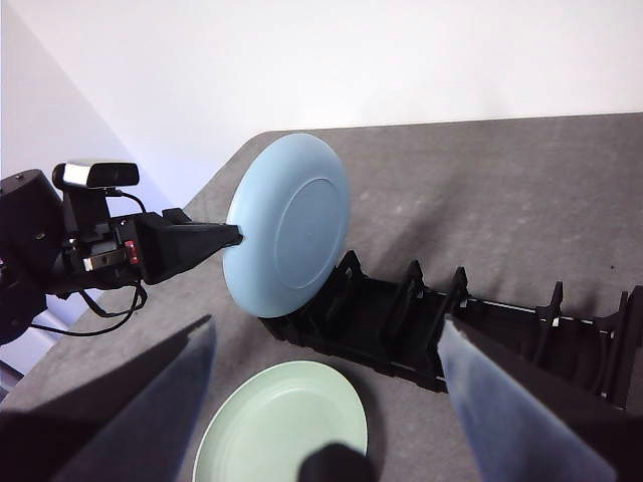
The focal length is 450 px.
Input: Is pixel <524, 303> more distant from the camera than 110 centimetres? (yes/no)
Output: No
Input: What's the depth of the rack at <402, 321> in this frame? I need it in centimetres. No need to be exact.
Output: Approximately 53 centimetres.
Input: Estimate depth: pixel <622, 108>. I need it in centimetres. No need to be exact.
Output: About 66 centimetres.
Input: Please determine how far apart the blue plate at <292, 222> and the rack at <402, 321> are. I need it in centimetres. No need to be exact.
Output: It comes to 19 centimetres.
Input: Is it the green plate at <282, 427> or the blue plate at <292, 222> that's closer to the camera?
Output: That would be the blue plate.
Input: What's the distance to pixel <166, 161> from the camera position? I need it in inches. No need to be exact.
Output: It's 56 inches away.
